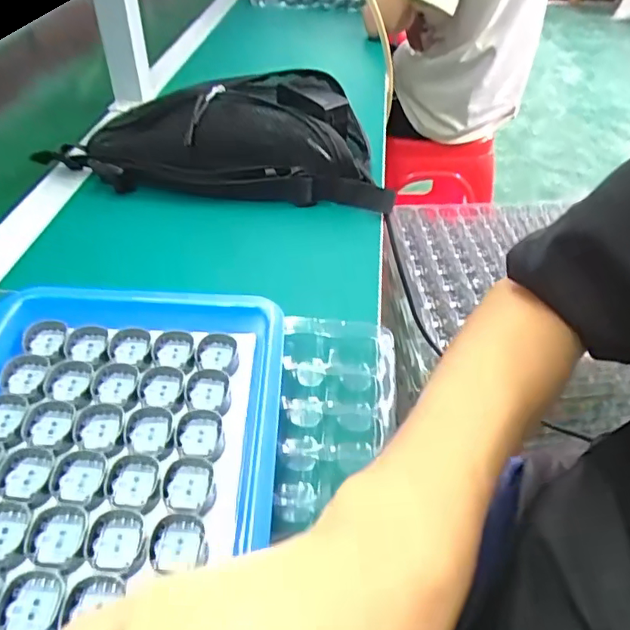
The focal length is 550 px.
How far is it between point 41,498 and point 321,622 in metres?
0.166

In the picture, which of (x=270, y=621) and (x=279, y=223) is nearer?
(x=270, y=621)

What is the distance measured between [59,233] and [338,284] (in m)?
0.287

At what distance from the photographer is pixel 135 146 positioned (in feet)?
1.763

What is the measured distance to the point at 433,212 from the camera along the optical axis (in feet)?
2.545

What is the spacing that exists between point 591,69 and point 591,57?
7.6 cm

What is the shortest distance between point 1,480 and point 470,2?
36.31 inches

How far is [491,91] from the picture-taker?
1.014 m

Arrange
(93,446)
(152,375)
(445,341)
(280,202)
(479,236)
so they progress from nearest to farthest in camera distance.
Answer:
(93,446)
(152,375)
(280,202)
(445,341)
(479,236)

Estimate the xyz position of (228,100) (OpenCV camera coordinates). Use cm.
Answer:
(-8.7, -21.5, 55.0)

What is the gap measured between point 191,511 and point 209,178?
0.332 m

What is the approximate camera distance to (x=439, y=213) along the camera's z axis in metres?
0.776

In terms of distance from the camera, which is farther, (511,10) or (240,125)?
(511,10)

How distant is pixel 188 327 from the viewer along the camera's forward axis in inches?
13.99

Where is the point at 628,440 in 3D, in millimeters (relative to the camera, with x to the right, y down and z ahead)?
(196, 79, 342)

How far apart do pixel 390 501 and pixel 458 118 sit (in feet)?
3.555

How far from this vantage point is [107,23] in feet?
2.087

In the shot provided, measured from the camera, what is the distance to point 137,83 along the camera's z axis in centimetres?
69.3

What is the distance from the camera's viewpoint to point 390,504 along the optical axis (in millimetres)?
201

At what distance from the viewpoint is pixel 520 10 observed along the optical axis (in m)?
0.905

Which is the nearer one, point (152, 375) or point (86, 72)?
point (152, 375)

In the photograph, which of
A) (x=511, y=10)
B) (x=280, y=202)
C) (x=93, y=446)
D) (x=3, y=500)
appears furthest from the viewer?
(x=511, y=10)

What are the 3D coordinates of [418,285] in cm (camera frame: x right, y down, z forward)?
(12.8, -3.6, 67.9)
